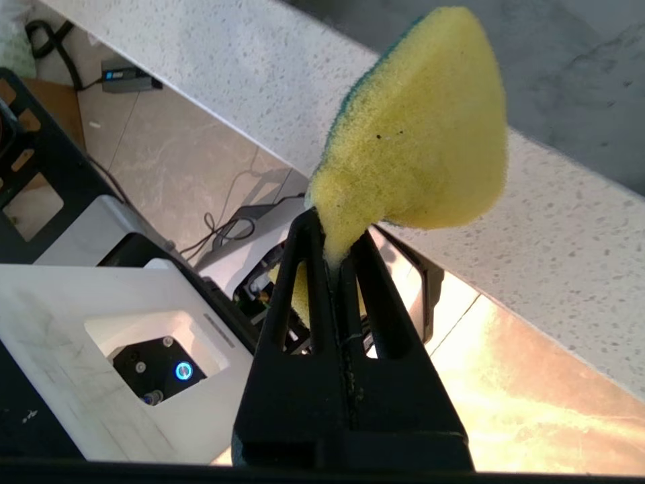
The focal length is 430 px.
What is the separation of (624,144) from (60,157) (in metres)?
0.582

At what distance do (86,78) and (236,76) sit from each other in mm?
1546

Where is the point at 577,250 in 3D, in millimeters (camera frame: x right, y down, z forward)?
(159, 5, 283)

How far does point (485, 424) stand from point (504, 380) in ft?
0.451

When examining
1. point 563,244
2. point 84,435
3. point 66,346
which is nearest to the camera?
point 84,435

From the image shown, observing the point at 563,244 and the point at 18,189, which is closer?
the point at 563,244

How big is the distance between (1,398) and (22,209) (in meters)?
0.360

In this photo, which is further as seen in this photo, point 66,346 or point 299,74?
point 299,74

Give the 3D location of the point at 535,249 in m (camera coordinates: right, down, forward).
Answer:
(0.137, 0.005, 0.291)

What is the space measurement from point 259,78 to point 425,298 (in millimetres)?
747

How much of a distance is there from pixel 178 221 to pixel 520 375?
3.806 feet

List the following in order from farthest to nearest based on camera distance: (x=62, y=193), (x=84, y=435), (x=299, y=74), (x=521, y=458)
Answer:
1. (x=521, y=458)
2. (x=62, y=193)
3. (x=299, y=74)
4. (x=84, y=435)

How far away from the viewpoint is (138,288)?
0.323 m

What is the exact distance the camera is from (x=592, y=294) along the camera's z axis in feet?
0.930

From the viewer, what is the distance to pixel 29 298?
202mm

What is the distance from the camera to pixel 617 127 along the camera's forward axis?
0.455 metres

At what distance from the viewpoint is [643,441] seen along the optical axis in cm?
113.5

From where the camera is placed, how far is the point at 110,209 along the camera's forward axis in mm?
421

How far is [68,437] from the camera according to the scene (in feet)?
0.532

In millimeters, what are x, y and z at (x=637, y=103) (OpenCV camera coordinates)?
(309, -136, 448)

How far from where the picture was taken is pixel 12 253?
1.414 ft

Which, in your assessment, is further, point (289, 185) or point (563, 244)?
point (289, 185)

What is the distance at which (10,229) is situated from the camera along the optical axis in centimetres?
43.7
